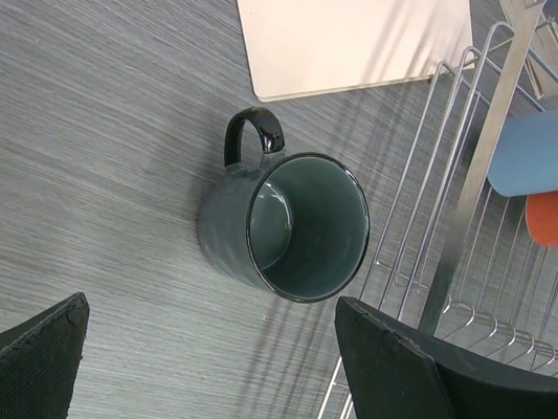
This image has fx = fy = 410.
Q: If you cropped inward from the left edge of this photo, which would be cut off first, the mug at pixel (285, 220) or the light-blue cup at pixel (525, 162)?
A: The mug.
Q: If the robot visits the mug first and then the light-blue cup, which way does it travel between them, left or right?
A: Right.
